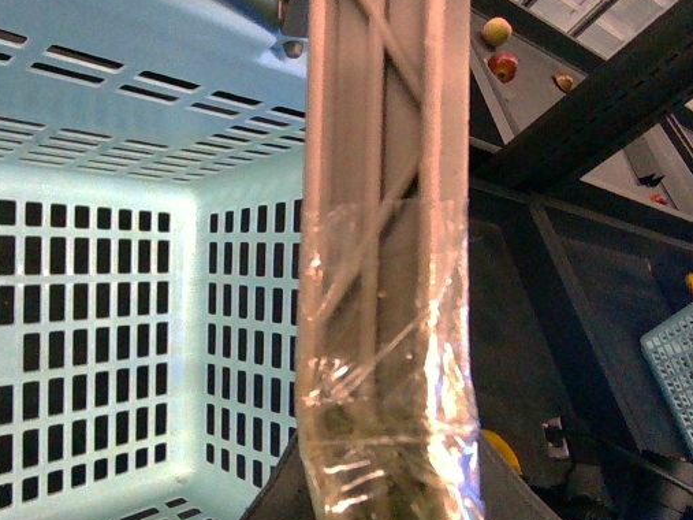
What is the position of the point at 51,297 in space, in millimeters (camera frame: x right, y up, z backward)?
(-167, -21, -299)

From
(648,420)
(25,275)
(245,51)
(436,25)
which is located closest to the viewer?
(436,25)

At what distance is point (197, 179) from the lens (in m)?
0.333

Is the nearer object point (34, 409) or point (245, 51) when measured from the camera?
point (245, 51)

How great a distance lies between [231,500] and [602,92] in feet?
2.688

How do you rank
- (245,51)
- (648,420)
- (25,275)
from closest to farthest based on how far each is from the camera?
(245,51) < (25,275) < (648,420)

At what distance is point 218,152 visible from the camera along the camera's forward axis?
27.2 centimetres

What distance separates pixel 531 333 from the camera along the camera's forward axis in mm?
907

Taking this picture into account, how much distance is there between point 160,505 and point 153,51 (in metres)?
0.275

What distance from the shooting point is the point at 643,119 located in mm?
936

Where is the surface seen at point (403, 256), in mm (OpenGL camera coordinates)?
(7, 0, -70)

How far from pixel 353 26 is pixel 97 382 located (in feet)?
0.999

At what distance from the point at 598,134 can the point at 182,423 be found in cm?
86.3

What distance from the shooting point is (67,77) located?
16.5 centimetres

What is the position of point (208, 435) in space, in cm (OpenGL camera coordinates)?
(-9.0, -11.4, -34.9)

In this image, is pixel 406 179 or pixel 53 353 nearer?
pixel 406 179

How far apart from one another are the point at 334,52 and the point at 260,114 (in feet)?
0.476

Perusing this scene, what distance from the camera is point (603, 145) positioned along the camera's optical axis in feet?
3.234

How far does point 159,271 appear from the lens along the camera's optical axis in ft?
1.126

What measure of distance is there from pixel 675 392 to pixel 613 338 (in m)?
0.156

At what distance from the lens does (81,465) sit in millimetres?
310

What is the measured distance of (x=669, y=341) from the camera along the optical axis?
1082 mm
